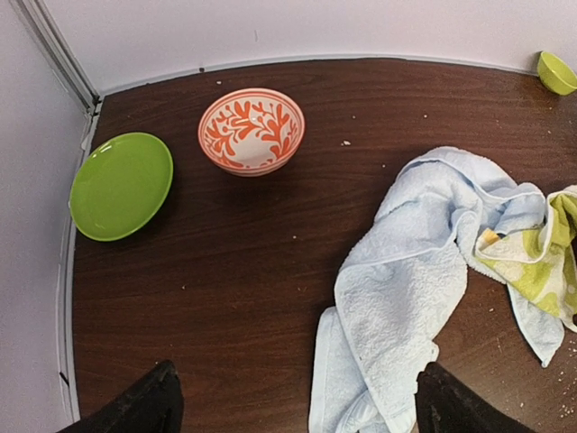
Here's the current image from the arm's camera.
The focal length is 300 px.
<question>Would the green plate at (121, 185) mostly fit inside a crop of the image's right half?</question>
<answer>No</answer>
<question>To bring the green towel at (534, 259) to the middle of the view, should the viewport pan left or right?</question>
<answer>Right</answer>
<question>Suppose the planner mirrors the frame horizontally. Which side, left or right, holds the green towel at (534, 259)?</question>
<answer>Left</answer>
